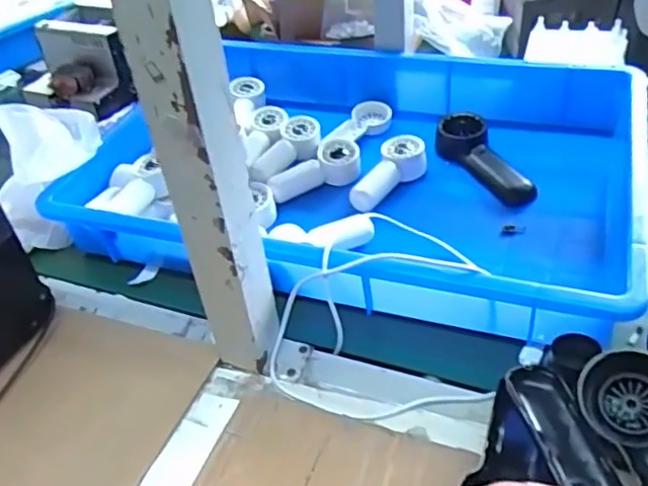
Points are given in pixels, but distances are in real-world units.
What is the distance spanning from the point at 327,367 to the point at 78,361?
0.219 metres

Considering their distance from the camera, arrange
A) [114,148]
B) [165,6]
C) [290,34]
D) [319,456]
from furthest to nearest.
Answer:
[290,34] > [114,148] > [319,456] > [165,6]

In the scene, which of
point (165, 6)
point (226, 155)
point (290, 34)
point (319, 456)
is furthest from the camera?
point (290, 34)

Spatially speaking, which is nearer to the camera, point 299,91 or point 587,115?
point 587,115

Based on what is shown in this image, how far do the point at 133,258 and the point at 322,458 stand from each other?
0.309 meters

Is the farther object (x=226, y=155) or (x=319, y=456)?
(x=319, y=456)

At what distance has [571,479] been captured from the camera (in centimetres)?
39.1

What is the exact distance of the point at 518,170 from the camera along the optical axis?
2.229ft

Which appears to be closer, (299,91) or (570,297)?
(570,297)

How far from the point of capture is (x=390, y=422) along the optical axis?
46.2 centimetres

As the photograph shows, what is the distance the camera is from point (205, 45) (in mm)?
351

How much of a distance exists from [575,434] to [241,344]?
25.5 centimetres

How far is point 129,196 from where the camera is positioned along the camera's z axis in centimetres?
65.7

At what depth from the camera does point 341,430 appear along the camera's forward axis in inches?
18.07

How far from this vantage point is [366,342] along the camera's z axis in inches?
22.03

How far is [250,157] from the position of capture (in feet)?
2.358

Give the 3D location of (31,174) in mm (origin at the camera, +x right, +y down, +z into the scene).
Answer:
(-297, -70, 625)

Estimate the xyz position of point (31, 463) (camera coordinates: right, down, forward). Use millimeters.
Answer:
(-226, 170, 479)

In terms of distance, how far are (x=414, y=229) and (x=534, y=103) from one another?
0.249 meters

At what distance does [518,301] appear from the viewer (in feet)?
1.553

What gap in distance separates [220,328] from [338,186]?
0.892ft

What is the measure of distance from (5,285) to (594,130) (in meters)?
0.646

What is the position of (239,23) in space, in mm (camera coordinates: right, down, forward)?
(-143, -370, 1034)
